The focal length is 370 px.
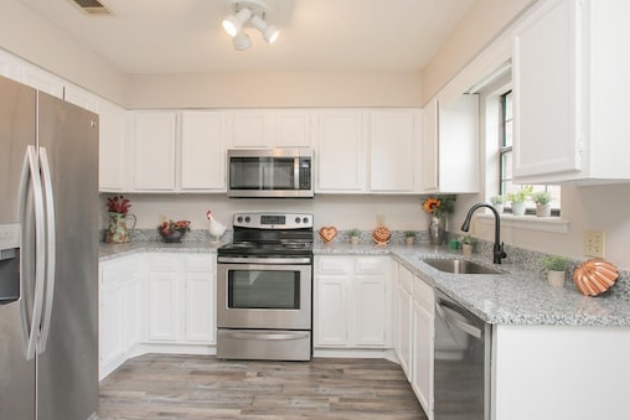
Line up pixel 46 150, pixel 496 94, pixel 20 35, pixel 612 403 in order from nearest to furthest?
pixel 612 403, pixel 46 150, pixel 20 35, pixel 496 94

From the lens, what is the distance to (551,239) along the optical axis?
1.91 meters

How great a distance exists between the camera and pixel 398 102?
337cm

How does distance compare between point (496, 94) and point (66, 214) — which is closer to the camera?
point (66, 214)

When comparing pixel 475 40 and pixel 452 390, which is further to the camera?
pixel 475 40

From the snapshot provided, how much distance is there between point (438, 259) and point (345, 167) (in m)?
1.18

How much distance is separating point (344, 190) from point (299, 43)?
1306 millimetres

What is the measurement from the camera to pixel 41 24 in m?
2.29

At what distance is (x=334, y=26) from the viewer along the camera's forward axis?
248cm

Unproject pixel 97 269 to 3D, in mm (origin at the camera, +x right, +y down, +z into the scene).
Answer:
(-1207, 327, 2027)

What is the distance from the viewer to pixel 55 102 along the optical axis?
162 centimetres

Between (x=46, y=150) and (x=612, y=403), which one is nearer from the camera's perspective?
(x=612, y=403)

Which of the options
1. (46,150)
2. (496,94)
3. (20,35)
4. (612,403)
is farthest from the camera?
(496,94)

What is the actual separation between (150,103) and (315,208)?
74.1 inches

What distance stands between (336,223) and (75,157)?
236cm

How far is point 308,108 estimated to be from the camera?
3.37m

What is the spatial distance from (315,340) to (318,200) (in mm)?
1289

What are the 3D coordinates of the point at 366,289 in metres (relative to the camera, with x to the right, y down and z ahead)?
(0.41, 0.64, 3.04)

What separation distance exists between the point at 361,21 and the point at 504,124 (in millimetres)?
1267

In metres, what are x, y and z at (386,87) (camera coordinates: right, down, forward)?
(0.66, -1.14, 3.37)

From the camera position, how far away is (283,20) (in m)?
2.38

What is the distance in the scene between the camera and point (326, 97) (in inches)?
133

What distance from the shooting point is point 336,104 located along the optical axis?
337 centimetres
